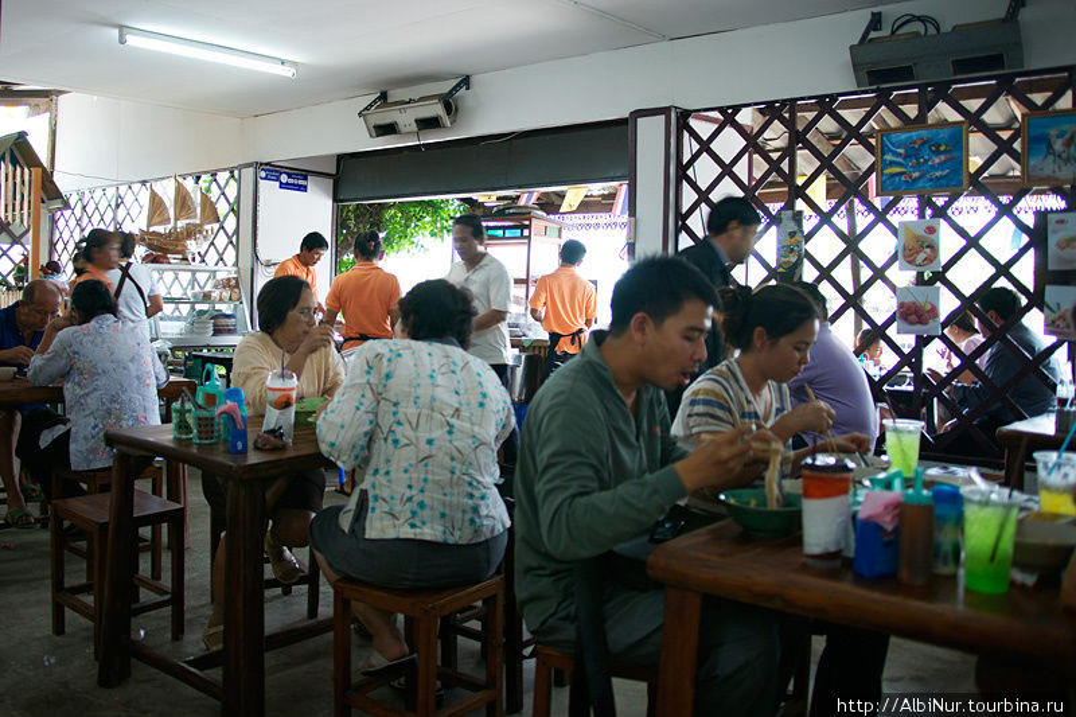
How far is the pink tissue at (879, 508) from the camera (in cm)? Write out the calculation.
Endpoints: (858, 510), (900, 510)
Real size ≈ 6.4 cm
Apparent size = 900 − 858 = 42 px
Focal length ≈ 840 px
Depth = focal length × real size ÷ apparent size = 840 × 6.4 ÷ 42 = 128.0 cm
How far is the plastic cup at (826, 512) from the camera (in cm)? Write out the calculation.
Endpoints: (827, 454), (827, 559)
Real size ≈ 16.8 cm
Apparent size = 559 − 454 = 105 px
Depth = focal length × real size ÷ apparent size = 840 × 16.8 ÷ 105 = 134.4 cm
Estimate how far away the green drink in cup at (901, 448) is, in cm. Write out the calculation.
Endpoints: (905, 419), (905, 477)
Real size ≈ 14.0 cm
Apparent size = 477 − 419 = 58 px
Depth = focal length × real size ÷ apparent size = 840 × 14.0 ÷ 58 = 202.8 cm
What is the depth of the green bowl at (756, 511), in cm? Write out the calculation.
Endpoints: (721, 502), (801, 507)
Real size ≈ 14.2 cm
Apparent size = √((801 − 721)² + (507 − 502)²) = 80 px
Depth = focal length × real size ÷ apparent size = 840 × 14.2 ÷ 80 = 149.1 cm
